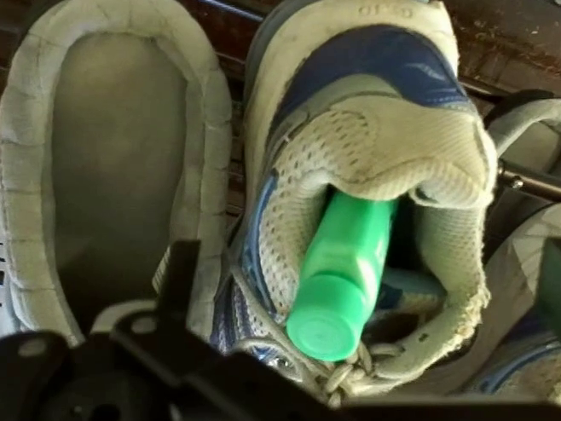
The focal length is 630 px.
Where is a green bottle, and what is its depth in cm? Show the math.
Position in the image: (349, 263)
Edge pixels: (302, 264), (379, 287)
Size in the image = sqrt((379 - 302)**2 + (287 - 264)**2) = 80 px
Real size ~ 2.5 cm
Distance = focal length * real size / size in the image = 630 * 2.5 / 80 = 19.7 cm
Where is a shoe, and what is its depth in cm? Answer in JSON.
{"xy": [376, 60], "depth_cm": 20.5}
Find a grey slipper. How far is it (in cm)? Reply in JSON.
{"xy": [115, 154], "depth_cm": 25.5}
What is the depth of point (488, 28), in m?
0.619
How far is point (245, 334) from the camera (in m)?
0.290
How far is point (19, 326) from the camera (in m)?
0.264
